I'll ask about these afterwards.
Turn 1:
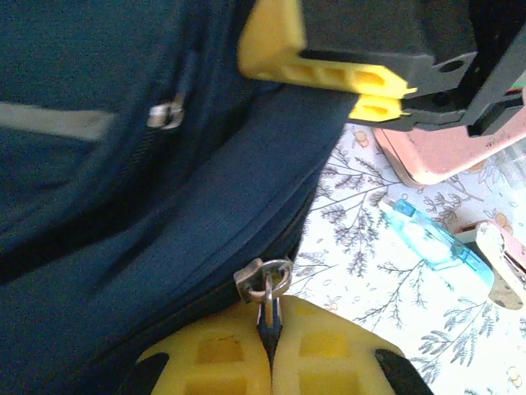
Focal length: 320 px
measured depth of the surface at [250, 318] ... 7.8 cm
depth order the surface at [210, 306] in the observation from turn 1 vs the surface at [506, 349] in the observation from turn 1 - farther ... The surface at [506, 349] in the observation from turn 1
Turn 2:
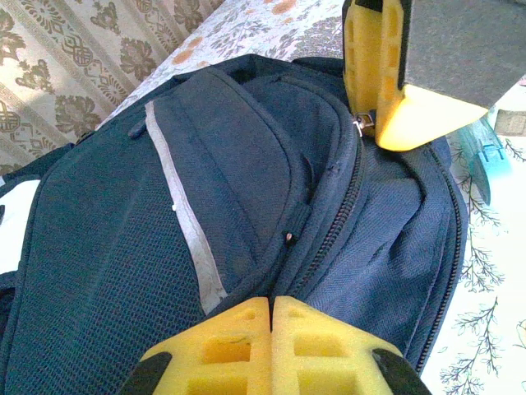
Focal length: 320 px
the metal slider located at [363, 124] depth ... 14.5 cm
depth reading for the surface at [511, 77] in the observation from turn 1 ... 8.5 cm
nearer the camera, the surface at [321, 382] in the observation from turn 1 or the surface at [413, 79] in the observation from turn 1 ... The surface at [321, 382] in the observation from turn 1
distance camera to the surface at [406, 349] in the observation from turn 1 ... 20.9 cm
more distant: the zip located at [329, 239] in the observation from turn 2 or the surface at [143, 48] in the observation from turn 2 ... The surface at [143, 48] in the observation from turn 2
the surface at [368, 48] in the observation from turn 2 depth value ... 15.4 cm
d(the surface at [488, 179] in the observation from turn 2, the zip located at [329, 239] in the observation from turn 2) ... 14.5 cm
